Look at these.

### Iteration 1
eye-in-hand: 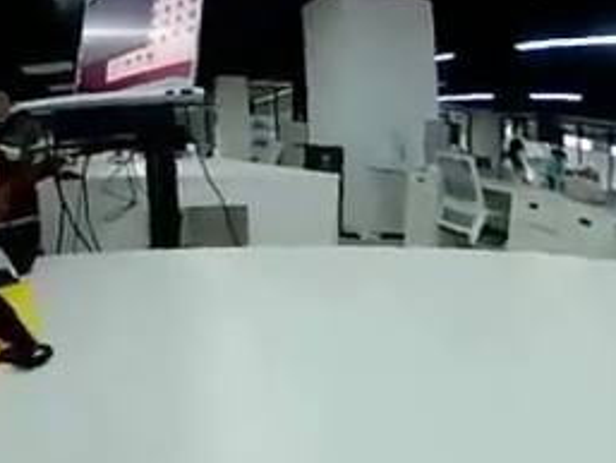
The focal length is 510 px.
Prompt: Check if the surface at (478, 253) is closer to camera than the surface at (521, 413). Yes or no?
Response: No.

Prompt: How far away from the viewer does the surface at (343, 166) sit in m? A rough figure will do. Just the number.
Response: 4.72

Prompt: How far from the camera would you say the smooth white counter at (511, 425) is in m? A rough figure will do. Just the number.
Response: 0.21

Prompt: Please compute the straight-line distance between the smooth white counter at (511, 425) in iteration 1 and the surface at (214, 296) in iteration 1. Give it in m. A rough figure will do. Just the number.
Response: 0.24

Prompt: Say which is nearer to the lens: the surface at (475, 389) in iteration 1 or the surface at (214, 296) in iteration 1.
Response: surface at (475, 389) in iteration 1


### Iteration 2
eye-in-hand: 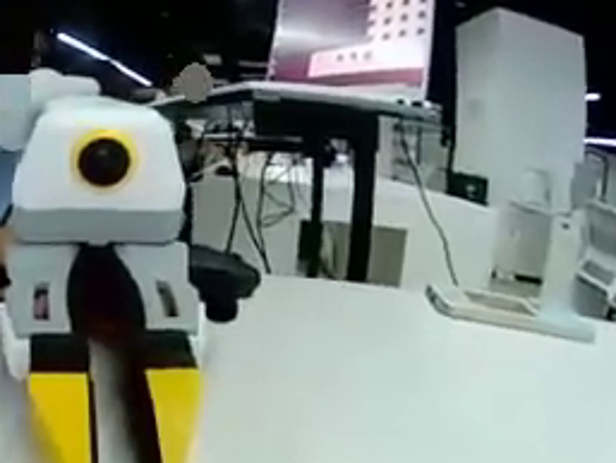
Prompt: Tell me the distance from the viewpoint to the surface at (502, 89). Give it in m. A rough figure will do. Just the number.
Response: 4.41

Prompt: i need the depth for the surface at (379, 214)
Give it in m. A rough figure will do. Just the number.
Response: 1.86

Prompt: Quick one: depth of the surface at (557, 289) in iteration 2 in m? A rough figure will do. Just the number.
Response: 3.28

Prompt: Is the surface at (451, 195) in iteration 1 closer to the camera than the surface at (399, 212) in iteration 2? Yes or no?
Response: No.

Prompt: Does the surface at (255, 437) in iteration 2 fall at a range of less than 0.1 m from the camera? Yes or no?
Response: No.

